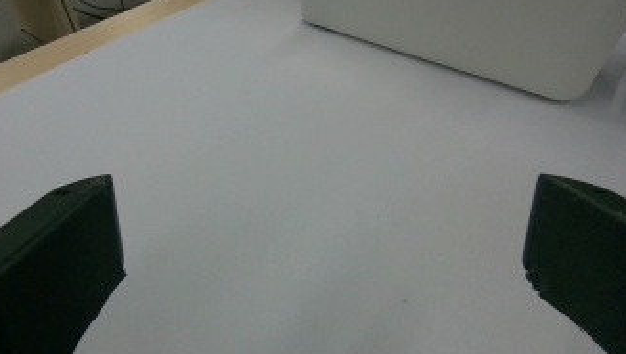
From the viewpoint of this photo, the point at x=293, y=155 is 28 cm away.
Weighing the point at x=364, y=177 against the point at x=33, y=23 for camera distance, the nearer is the point at x=364, y=177.
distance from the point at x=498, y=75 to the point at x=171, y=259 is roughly 28 cm
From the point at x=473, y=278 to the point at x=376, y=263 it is 5 cm.
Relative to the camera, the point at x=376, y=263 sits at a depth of 23 cm.
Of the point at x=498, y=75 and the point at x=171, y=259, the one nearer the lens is the point at x=171, y=259.
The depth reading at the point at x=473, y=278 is 22 cm.
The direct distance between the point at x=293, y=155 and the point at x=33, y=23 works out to 189 cm.
